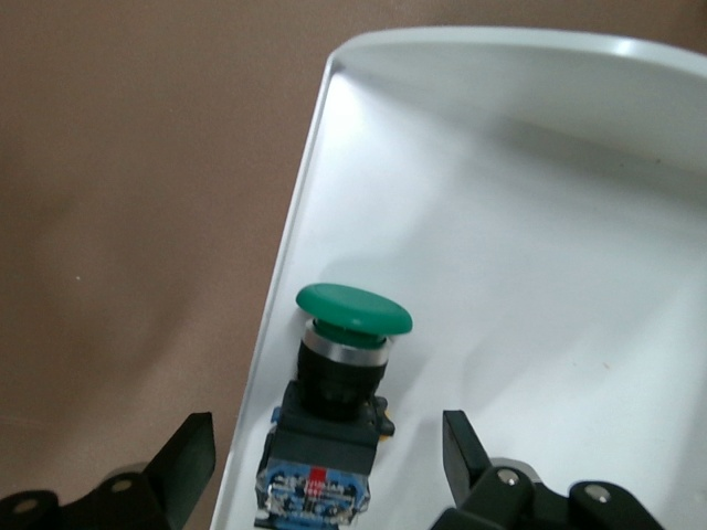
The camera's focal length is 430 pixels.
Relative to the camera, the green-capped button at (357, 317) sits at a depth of 13.4 cm.
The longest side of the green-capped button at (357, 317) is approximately 3.8 cm.
